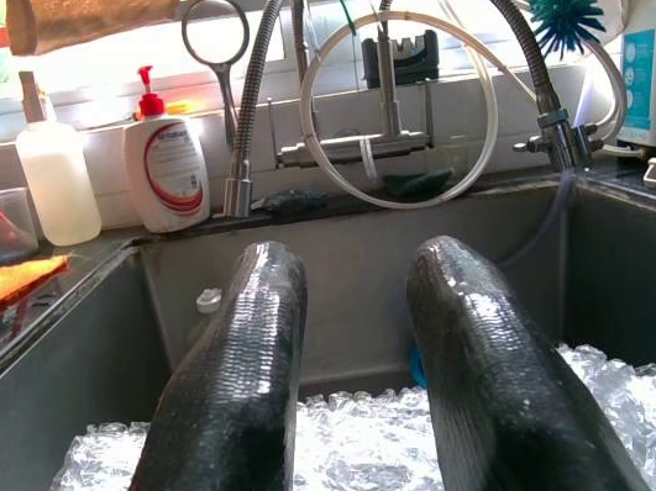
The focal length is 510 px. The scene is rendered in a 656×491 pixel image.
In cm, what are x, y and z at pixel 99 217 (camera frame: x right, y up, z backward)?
(-29.0, 3.5, -62.6)

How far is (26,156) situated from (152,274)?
0.196 metres

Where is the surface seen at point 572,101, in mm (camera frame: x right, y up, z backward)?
(298, 175, -604)

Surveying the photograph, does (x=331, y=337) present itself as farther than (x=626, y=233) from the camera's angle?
Yes

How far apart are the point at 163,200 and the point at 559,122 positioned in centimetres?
42.3

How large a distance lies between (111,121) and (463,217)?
46.4cm

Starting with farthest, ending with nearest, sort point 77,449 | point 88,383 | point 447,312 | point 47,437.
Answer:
point 88,383, point 47,437, point 77,449, point 447,312

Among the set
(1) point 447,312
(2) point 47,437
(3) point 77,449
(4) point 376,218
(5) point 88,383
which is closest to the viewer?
(1) point 447,312

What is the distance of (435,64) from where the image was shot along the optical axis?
0.609 meters

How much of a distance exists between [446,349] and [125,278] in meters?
0.520

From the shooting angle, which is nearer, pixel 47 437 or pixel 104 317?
pixel 47 437

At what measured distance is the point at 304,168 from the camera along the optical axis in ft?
1.978

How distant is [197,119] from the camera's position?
61.0 centimetres

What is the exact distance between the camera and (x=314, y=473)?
15.1 cm

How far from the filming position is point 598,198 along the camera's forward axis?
0.533 m

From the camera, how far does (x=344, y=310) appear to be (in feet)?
2.076

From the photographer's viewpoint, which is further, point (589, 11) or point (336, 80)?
point (336, 80)

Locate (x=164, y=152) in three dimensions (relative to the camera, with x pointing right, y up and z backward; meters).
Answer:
(-0.188, 0.107, -0.569)

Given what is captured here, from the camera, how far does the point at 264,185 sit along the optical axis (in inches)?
24.56

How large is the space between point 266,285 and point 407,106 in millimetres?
549

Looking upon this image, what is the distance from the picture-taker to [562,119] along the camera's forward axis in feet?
1.419

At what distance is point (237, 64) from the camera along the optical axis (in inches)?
24.07

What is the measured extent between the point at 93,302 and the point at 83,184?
0.207 m
